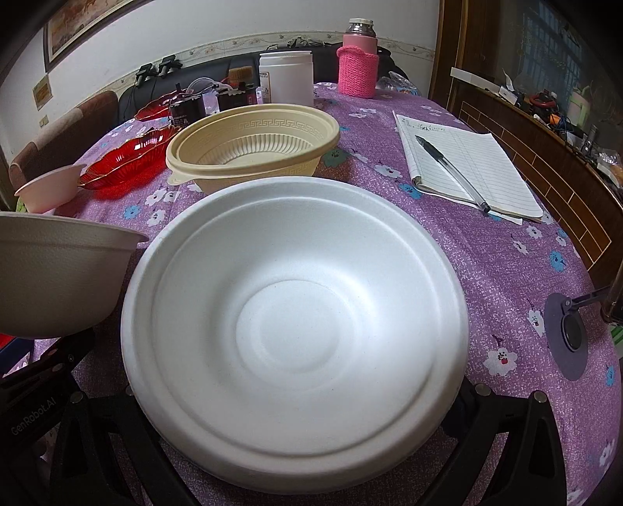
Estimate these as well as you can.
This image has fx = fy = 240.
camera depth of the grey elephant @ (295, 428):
Not in the image.
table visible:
Yep.
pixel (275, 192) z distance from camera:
11 cm.
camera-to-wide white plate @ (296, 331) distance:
11 cm.
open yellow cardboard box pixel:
Not visible.
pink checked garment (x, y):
Not found.
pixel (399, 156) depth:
23 cm.
